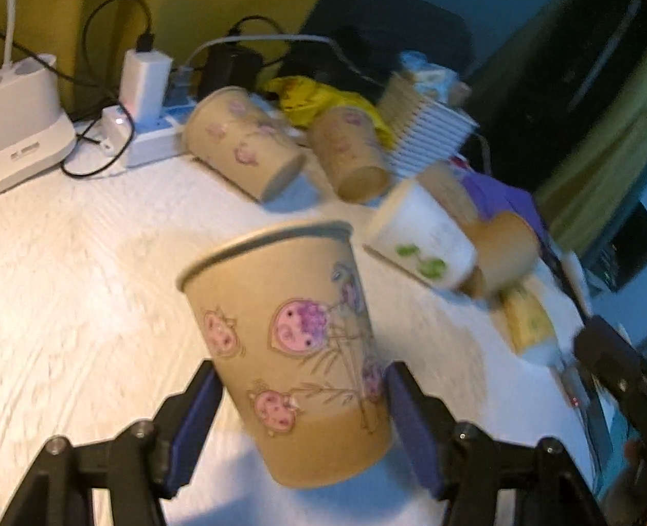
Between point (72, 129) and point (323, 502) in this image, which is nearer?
point (323, 502)

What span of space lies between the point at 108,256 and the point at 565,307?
401 millimetres

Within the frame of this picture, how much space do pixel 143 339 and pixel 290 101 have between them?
0.894ft

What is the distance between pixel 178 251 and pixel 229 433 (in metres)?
0.114

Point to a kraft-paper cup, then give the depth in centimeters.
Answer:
(289,347), 8.8 centimeters

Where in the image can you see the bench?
(47, 291)

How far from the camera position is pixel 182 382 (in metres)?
0.137

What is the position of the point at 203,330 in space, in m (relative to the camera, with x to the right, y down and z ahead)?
(-0.040, 0.022, 0.098)

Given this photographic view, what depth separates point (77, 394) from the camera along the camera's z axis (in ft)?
0.345

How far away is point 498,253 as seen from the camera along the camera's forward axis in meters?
0.257

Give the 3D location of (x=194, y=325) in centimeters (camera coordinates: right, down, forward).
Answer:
(-7.0, 3.4, 16.0)

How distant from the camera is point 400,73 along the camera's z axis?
13.40 inches

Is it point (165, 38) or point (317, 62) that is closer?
point (165, 38)

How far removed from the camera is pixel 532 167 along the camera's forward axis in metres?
0.815

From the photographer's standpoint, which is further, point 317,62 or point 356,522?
point 317,62

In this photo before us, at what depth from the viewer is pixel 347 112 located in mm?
289

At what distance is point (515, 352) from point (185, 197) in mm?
337

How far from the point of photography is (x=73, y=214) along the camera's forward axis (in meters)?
0.161

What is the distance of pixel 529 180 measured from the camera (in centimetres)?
83.6
